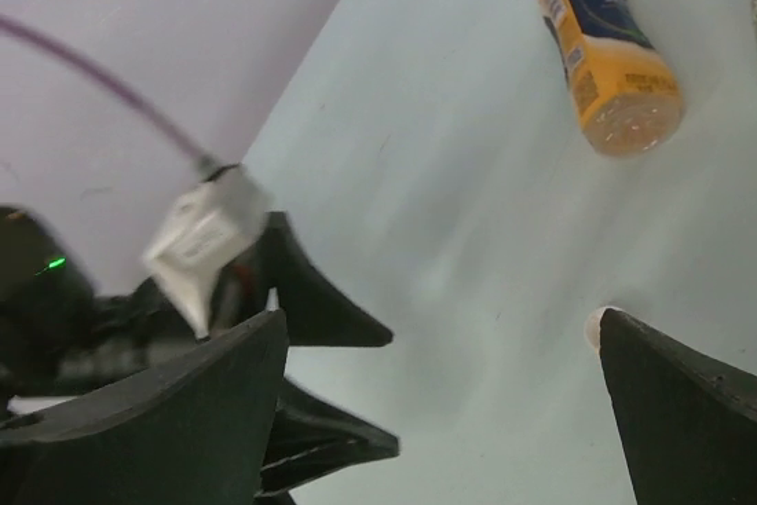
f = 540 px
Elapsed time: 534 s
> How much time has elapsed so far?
534 seconds have elapsed.
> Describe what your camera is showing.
A pale table with an orange-labelled bottle lying on it and a small white object partly hidden by a dark gripper finger, while another black robot gripper with a white device and cable reaches in from the left.
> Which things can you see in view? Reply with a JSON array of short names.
["bottle with an orange and dark blue label", "black gripper fingers", "another robot arm's gripper", "white box-shaped device with a cable", "small white object", "pale tabletop"]
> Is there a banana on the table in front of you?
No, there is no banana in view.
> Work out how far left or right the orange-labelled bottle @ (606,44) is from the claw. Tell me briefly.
4.4 in to the right, roughly.
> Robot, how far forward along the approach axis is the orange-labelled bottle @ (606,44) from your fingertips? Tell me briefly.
About 10.5 in along the axis.
